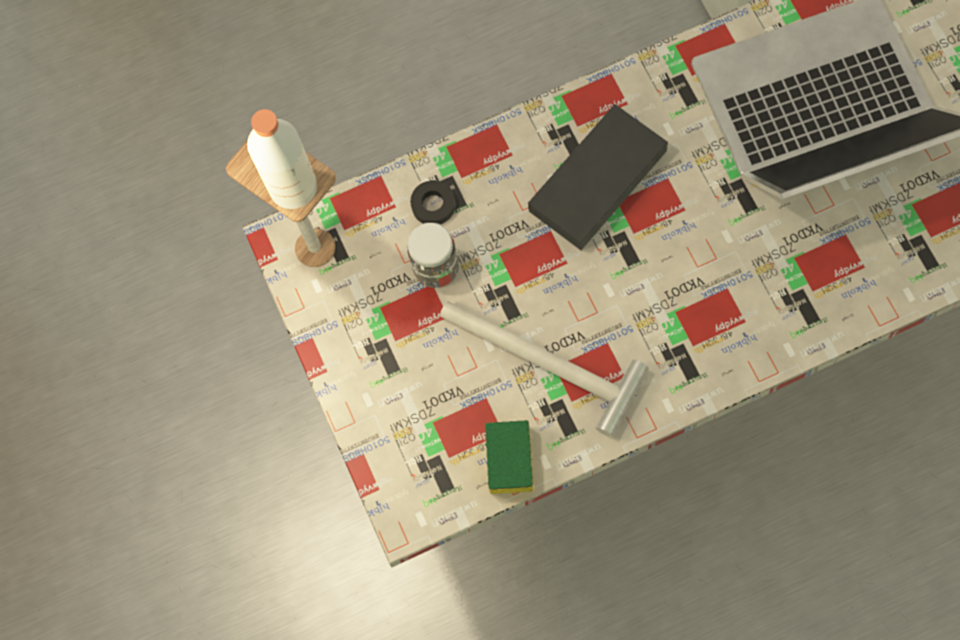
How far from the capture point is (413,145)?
3208 millimetres

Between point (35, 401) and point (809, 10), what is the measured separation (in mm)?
1641

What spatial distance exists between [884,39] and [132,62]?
1.624 m

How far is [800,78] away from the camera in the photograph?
2.352 m

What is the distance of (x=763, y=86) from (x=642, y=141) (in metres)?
0.204

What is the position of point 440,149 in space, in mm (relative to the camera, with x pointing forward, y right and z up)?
(2368, -58, 252)

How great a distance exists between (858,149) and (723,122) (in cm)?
21.2

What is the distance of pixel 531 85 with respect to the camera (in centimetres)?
323.3

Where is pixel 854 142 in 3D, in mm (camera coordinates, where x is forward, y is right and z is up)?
(2270, 531, 252)

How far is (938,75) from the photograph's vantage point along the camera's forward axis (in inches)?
92.67

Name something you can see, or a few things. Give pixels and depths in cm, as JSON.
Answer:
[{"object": "box", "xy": [597, 176], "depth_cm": 230.1}]

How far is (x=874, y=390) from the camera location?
117.73 inches

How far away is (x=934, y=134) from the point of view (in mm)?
2170

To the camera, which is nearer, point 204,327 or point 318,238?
point 318,238

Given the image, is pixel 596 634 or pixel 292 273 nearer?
pixel 292 273

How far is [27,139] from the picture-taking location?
10.723ft

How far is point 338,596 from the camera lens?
2.935 m

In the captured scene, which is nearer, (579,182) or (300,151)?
(300,151)
